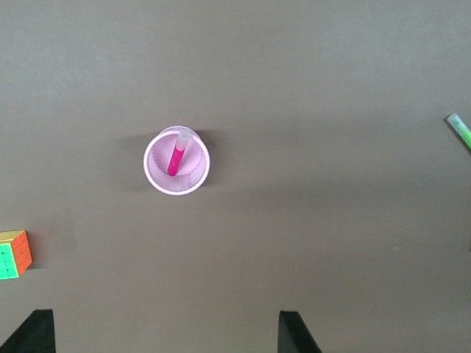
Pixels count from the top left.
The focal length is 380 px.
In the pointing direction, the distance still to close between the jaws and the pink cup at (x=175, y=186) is 40.5 centimeters.
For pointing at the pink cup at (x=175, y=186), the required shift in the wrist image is up.
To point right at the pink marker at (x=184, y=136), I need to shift 0.1 centimeters right and 10.3 centimeters up.
